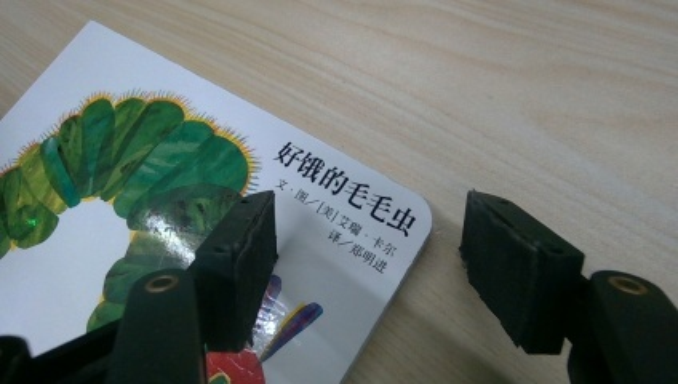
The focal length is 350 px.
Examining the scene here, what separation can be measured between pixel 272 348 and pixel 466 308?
63 mm

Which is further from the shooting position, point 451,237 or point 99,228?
point 99,228

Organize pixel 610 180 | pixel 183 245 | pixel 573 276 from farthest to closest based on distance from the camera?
pixel 183 245
pixel 610 180
pixel 573 276

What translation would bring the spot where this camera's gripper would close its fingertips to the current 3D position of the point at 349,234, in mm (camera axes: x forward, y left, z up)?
(8, 5, -6)

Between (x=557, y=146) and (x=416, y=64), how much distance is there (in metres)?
0.059

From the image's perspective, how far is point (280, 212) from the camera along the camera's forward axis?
12.8 cm

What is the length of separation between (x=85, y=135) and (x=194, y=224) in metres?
0.077

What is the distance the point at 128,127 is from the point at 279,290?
103 mm

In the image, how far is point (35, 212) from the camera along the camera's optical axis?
0.150 metres

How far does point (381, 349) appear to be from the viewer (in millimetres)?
108

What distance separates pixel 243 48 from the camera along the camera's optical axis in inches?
6.27

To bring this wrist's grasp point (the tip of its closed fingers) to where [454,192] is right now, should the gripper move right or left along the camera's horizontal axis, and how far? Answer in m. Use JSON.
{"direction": "right", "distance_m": 0.031}

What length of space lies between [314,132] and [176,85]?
0.072m

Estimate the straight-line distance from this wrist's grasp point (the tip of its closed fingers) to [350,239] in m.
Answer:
0.011

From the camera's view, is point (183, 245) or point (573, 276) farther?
point (183, 245)

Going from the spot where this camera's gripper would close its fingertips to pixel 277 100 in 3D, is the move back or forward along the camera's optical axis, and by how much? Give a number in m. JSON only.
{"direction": "forward", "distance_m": 0.034}

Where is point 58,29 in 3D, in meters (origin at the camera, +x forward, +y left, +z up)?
(0.195, 0.158, 0.092)

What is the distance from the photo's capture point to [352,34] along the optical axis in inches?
5.84

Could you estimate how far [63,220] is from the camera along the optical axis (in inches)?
5.76

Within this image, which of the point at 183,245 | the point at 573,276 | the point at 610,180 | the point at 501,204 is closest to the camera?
the point at 573,276

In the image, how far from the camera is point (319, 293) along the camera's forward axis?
0.384 ft

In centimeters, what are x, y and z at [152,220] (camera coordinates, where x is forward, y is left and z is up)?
(13.7, 7.3, -1.1)

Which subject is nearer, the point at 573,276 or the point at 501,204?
the point at 573,276

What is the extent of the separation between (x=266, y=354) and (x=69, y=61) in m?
0.181

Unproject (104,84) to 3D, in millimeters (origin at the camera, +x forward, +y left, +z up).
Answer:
(168, 113, 53)

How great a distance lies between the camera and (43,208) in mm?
150

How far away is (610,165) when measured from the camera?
0.111 m
